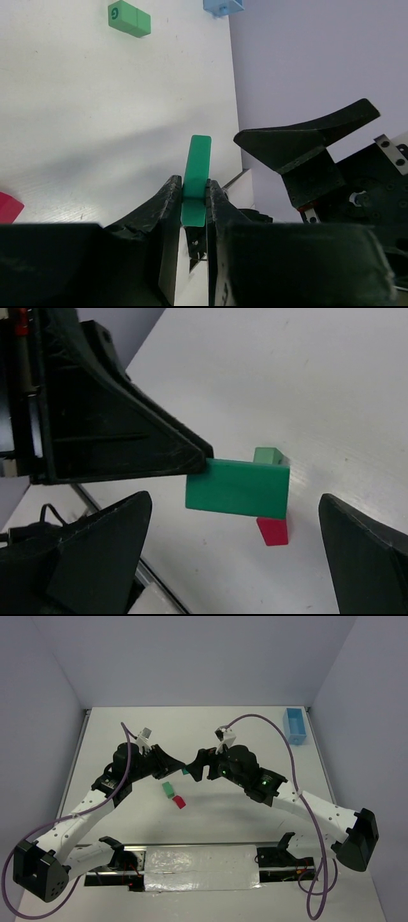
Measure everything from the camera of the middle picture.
Ignore everything else; how wide is the held block at <239, 488>? Tell me briefly.

About 3.1 cm.

How long do you think the held block at <239, 488> is? Tell me briefly.

I'd put the held block at <239, 488> at 6.0 cm.

What's the distance from my viewpoint to the held block at <239, 488>? Tell me briefly.

The held block at <239, 488> sits about 17.9 cm away.

